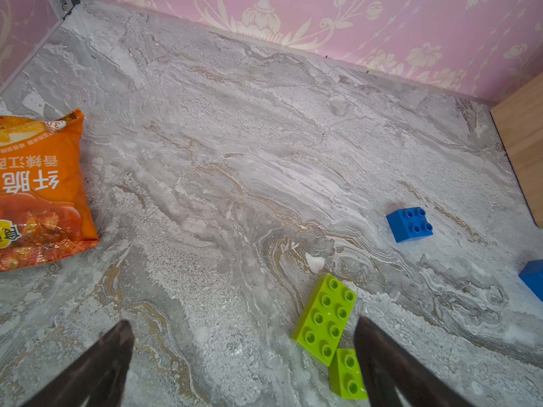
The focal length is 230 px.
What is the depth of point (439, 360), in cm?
21.8
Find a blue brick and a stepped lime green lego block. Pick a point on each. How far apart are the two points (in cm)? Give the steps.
Blue brick: at (411, 226), depth: about 24.6 cm
Stepped lime green lego block: at (329, 306), depth: about 20.1 cm
Gap across the image: about 12.0 cm
Depth gap = 24.6 - 20.1 = 4.5 cm
Straight-line distance = sqrt(gap across the image^2 + depth gap^2) = sqrt(12.0^2 + 4.5^2) = 12.8 cm
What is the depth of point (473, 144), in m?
0.349
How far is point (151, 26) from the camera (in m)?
0.350
